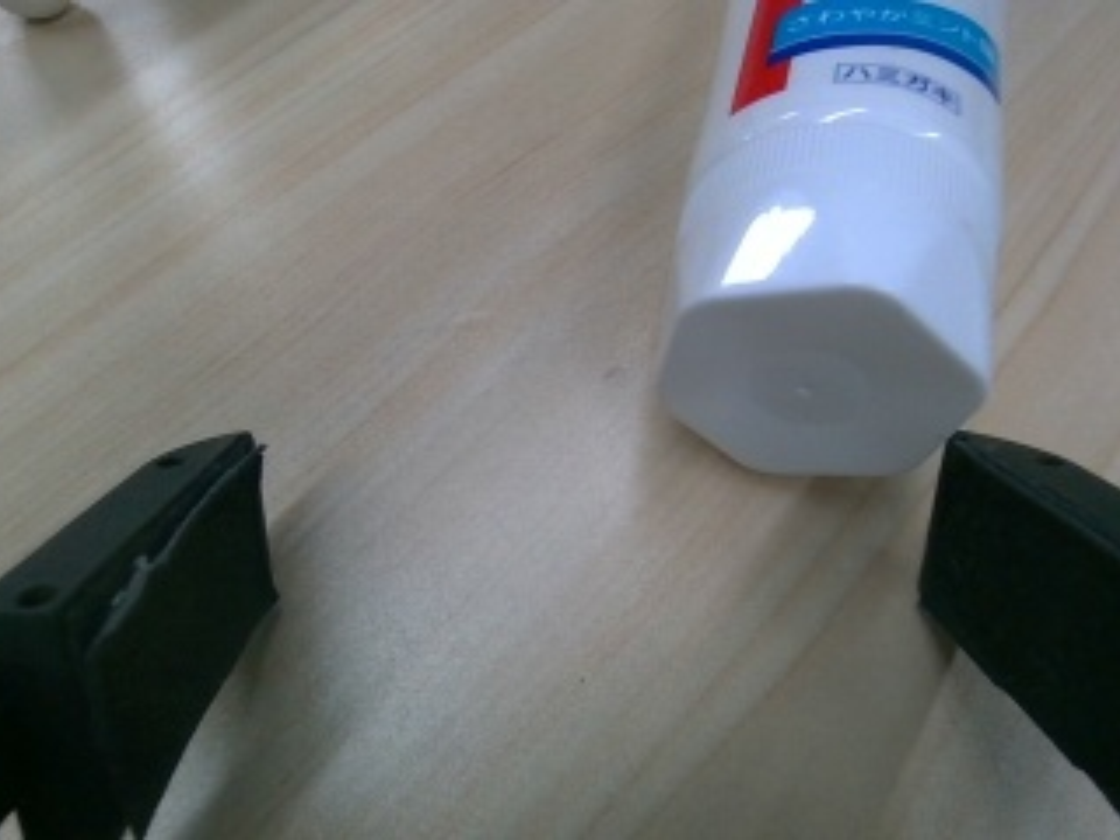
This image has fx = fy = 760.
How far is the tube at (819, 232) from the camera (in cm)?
8.3
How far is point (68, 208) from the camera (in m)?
0.132
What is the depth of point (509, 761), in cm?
9.3
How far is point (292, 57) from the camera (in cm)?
15.0
